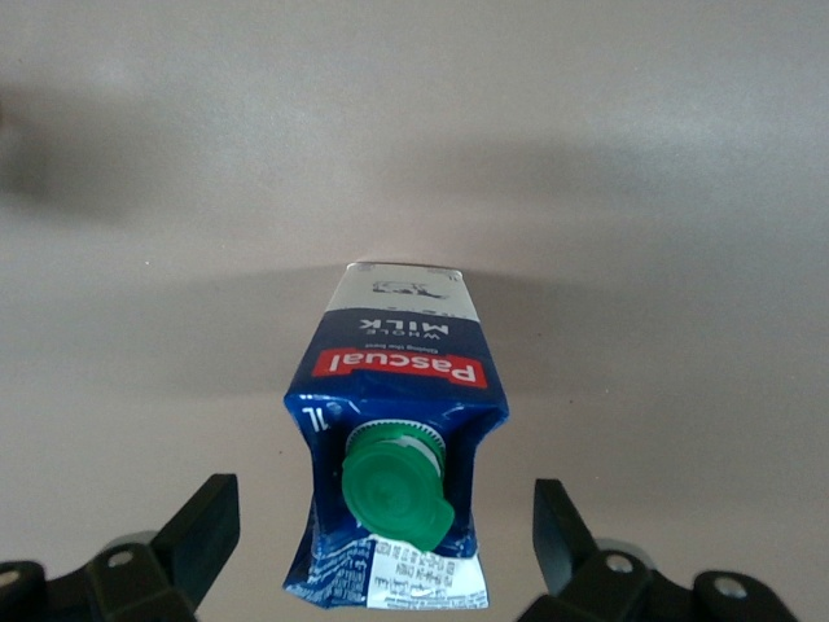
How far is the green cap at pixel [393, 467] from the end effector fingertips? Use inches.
about 1.2 in

